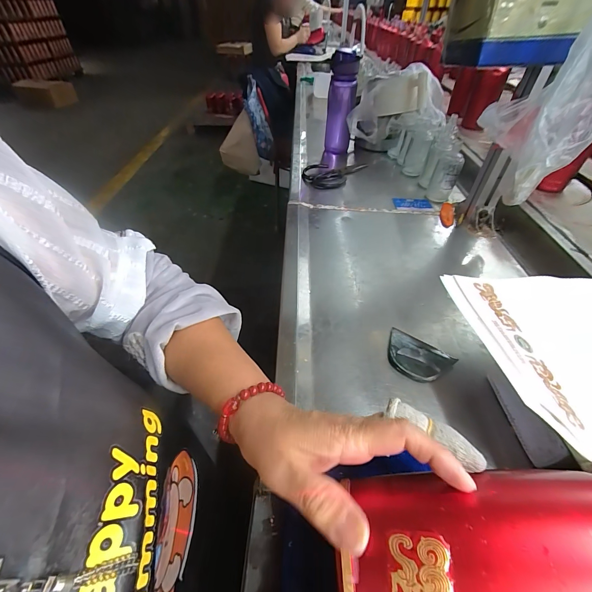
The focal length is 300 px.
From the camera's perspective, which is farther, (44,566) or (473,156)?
(473,156)

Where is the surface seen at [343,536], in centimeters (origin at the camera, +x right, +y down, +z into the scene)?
(2.4, 12.2, 15.2)

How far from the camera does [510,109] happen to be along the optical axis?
43.5cm

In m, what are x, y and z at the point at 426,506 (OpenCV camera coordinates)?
(0.075, 0.122, 0.173)

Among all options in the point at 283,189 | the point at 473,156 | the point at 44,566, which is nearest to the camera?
the point at 44,566

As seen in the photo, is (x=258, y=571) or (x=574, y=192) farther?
(x=574, y=192)

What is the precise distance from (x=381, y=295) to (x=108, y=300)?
0.64 m

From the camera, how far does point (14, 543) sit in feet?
0.41

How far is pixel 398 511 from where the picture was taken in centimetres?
17.4

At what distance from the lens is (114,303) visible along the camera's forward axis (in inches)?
10.19

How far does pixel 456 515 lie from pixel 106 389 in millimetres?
226

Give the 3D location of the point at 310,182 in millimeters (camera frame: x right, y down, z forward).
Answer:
(34, -276, 725)

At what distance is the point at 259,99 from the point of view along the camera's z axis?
1302 millimetres

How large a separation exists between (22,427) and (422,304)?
28.62 inches

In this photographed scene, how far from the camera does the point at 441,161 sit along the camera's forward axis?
26.68 inches

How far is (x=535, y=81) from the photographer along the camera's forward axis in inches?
18.34

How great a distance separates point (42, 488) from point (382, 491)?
18.0 cm

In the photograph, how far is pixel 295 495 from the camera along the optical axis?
0.547ft

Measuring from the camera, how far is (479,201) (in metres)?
0.60

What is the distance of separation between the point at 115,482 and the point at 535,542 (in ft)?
0.76

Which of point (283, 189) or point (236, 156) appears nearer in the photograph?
point (236, 156)

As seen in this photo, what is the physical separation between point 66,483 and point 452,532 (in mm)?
203

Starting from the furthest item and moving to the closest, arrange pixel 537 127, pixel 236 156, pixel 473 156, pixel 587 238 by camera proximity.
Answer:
pixel 236 156 → pixel 473 156 → pixel 587 238 → pixel 537 127
